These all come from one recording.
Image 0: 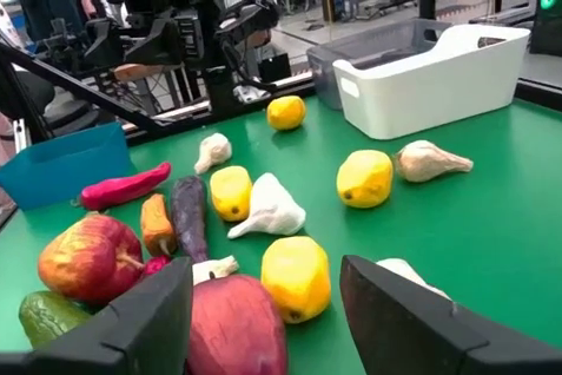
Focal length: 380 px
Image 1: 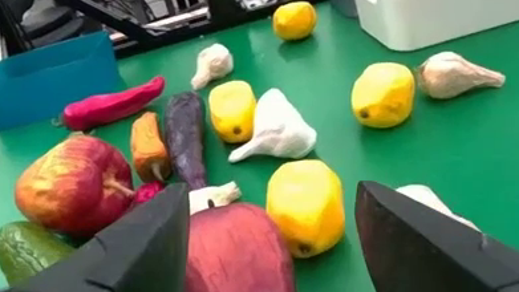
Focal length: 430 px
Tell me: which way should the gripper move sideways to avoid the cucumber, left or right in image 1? right
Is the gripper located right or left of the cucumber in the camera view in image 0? right
